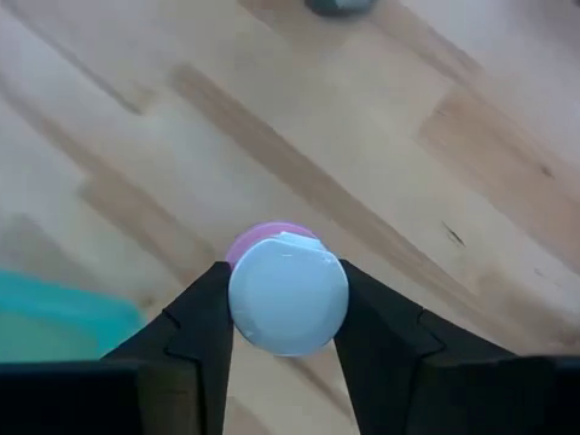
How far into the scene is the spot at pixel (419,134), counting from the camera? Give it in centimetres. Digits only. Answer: 22.5
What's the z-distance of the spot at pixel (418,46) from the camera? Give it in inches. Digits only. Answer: 8.9
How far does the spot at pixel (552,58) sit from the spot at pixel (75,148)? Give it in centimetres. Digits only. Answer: 27.2
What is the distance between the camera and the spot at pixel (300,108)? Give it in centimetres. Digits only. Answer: 22.3
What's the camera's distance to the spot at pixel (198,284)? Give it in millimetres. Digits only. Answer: 88
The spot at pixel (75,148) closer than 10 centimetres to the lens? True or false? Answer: False
